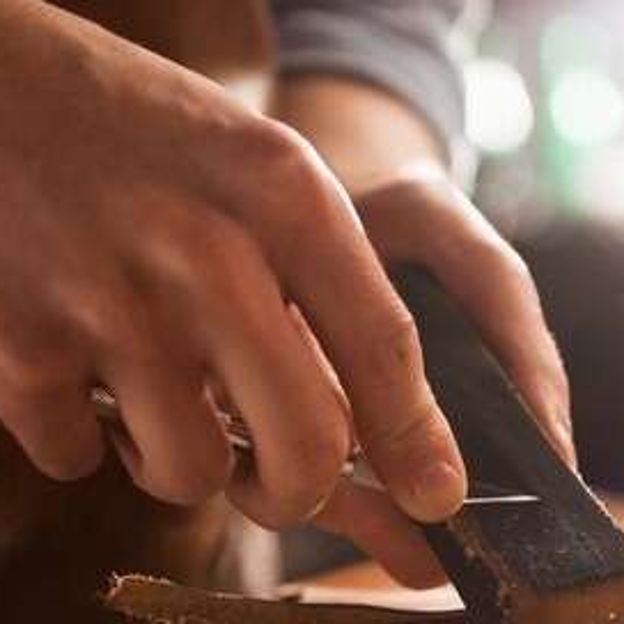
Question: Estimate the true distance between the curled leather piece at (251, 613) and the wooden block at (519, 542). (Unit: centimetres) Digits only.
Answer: 6.3

